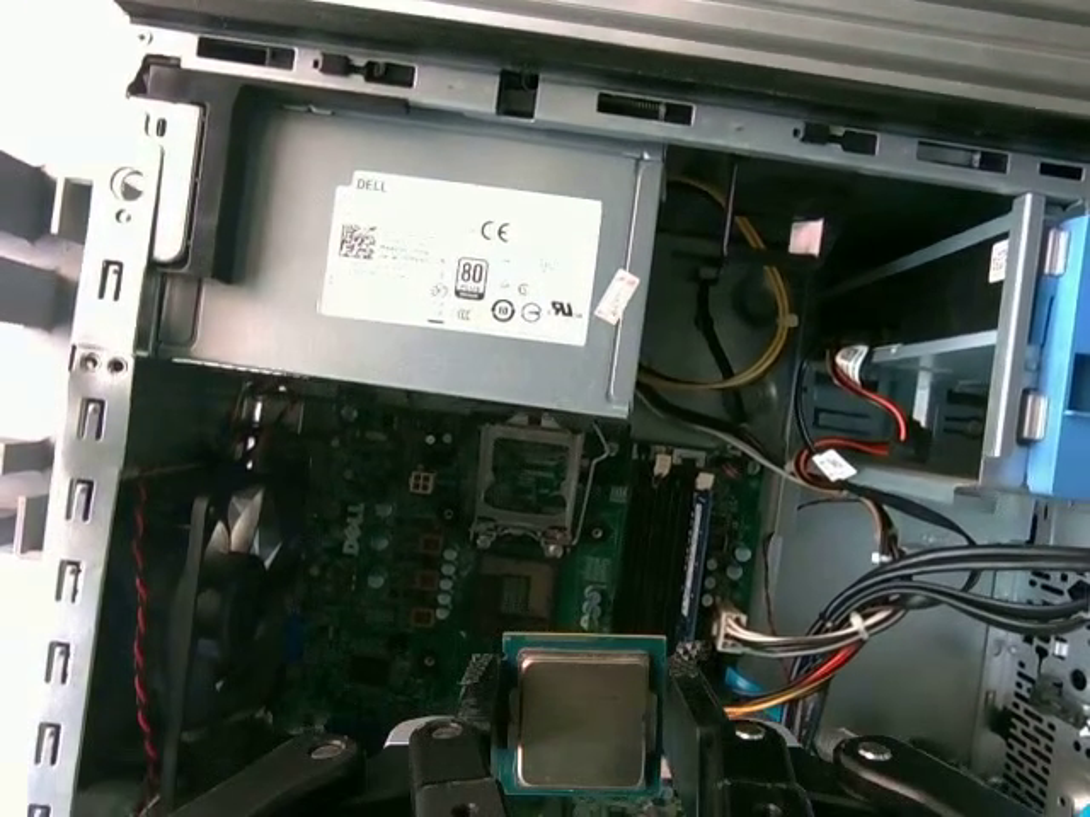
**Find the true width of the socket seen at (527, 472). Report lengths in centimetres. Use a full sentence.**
The true width of the socket seen at (527, 472) is 5.0 cm.

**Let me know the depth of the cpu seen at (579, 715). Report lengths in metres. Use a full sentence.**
The cpu seen at (579, 715) lies at roughly 0.151 m from the camera.

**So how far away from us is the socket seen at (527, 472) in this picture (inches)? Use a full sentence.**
The socket seen at (527, 472) lies at roughly 13.4 in from the camera.

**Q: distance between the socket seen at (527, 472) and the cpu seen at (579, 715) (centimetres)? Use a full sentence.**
Going straight from the socket seen at (527, 472) to the cpu seen at (579, 715) covers 19.3 cm.

